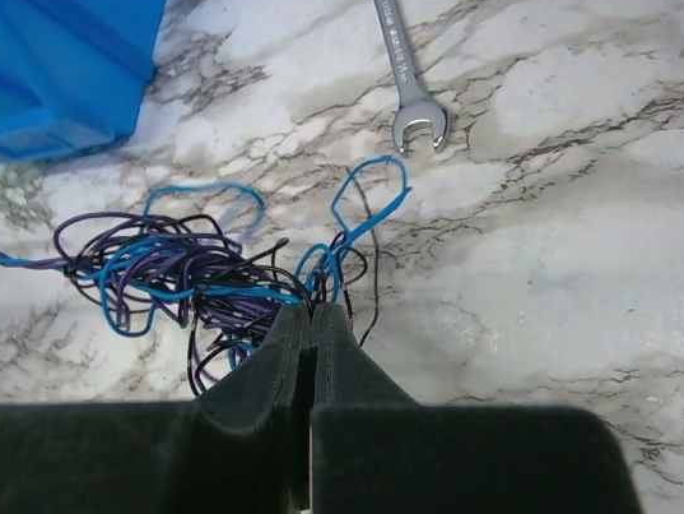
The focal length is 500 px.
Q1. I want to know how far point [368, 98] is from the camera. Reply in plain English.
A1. Looks like 26.5 centimetres.

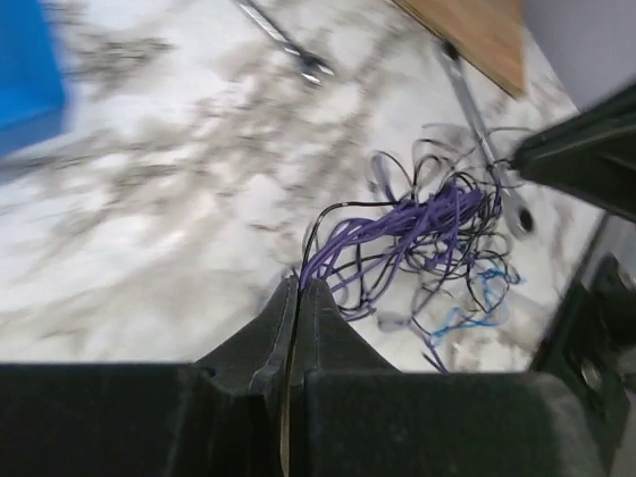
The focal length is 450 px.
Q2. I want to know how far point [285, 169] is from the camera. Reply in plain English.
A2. Looks like 31.8 centimetres.

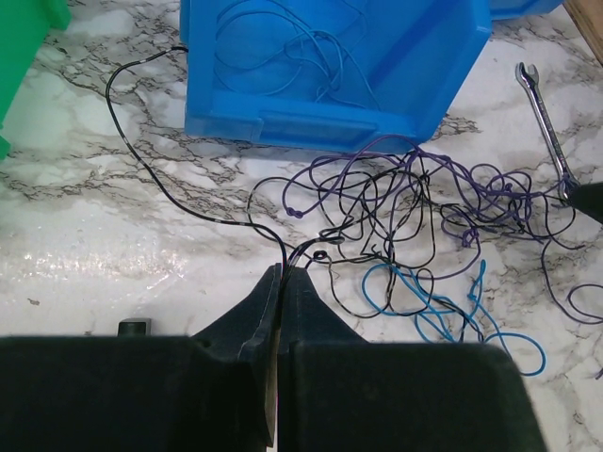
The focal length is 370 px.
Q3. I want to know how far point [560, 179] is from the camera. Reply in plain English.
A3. Looks like 35.2 centimetres.

